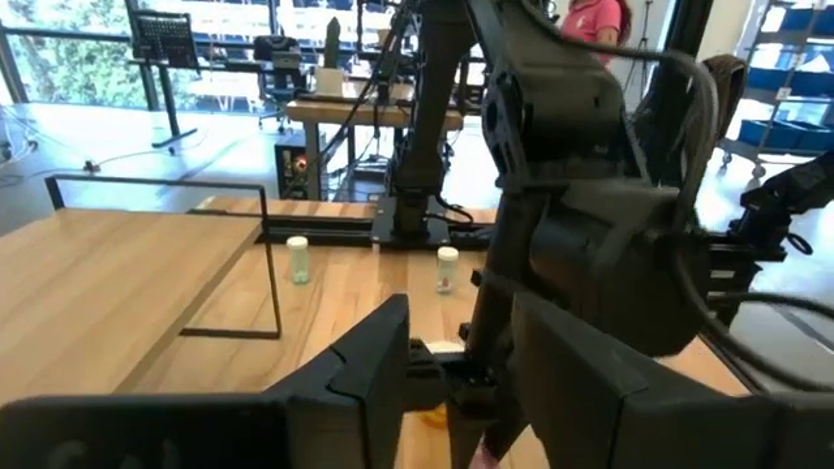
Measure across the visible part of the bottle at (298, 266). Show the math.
True size ≈ 6.8 cm
Edges: (296, 236), (300, 284)
Apparent size = √((300 - 296)² + (284 - 236)²) = 48 px
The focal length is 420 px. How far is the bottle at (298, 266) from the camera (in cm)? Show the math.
Depth = focal length · true size / apparent size = 420 · 6.8 / 48 = 59.5 cm
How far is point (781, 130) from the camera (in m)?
3.447
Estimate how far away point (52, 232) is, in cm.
36.3
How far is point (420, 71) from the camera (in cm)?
48.7
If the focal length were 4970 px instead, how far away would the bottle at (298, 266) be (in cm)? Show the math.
Depth = focal length · true size / apparent size = 4970 · 6.8 / 48 = 704.1 cm
